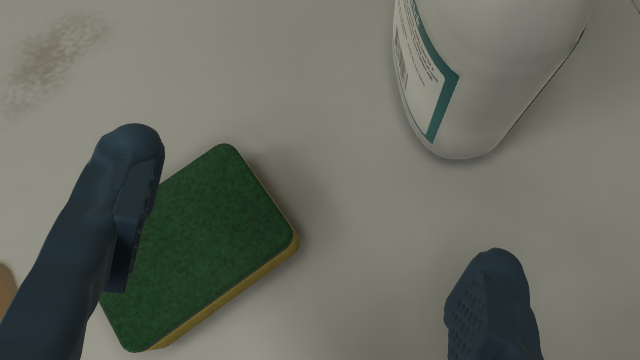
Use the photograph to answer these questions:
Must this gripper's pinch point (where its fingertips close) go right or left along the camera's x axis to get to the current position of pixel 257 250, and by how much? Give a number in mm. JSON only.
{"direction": "left", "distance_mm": 28}

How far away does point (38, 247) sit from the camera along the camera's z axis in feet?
0.83

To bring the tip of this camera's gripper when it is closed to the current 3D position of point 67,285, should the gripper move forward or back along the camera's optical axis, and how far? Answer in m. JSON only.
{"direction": "back", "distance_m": 0.061}

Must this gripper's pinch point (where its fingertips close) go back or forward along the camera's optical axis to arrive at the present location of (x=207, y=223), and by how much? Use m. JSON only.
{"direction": "forward", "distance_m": 0.080}

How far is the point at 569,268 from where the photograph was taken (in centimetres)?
22.4

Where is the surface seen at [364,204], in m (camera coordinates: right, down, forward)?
(0.025, 0.013, 0.243)

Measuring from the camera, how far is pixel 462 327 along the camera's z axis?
11.9 centimetres

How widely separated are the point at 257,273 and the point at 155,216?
58 millimetres

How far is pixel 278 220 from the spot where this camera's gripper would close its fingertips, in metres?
0.08

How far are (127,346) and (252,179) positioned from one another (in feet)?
0.31

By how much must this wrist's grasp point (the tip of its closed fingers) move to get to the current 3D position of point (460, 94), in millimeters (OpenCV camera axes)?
(57, -49, 41)

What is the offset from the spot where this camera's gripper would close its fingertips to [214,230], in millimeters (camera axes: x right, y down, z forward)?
(-50, 10, 79)

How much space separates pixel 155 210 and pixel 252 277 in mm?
59

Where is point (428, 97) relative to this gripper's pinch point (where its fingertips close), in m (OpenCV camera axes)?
(0.051, -0.052, 0.065)

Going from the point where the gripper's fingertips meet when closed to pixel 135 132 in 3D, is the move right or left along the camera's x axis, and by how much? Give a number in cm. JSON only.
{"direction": "left", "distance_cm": 4.6}

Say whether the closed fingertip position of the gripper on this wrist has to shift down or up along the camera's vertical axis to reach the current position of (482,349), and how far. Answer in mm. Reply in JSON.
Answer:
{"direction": "down", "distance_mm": 25}

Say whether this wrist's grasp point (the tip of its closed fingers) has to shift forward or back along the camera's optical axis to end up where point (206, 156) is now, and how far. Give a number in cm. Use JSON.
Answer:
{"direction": "forward", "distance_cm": 9.0}

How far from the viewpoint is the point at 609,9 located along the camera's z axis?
10.37 inches

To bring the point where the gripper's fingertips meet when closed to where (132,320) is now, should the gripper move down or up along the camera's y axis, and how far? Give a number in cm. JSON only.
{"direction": "down", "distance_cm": 5.1}

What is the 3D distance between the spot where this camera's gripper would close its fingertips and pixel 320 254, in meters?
0.11
